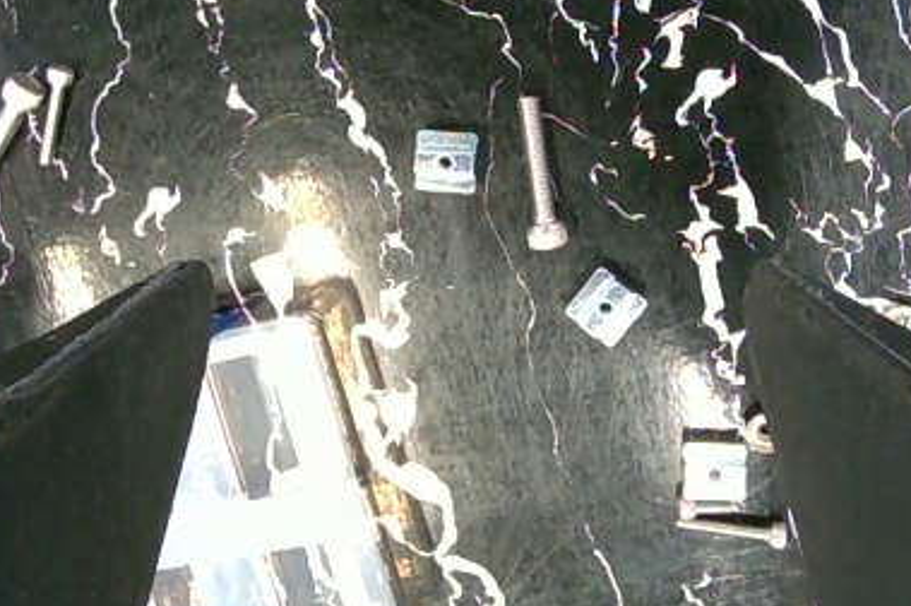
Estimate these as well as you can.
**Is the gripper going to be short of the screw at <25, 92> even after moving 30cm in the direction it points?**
nope

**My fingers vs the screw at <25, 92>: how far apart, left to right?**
left: 15.3cm

